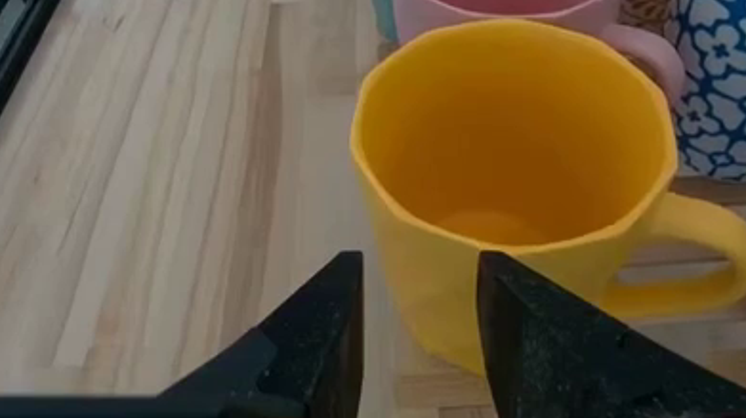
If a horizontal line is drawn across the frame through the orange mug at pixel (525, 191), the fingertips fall below it.
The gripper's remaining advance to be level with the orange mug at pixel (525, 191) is 12.4 centimetres.
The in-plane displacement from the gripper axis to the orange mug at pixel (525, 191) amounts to 4.7 centimetres right and 3.0 centimetres down.
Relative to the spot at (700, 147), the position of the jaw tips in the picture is lower.
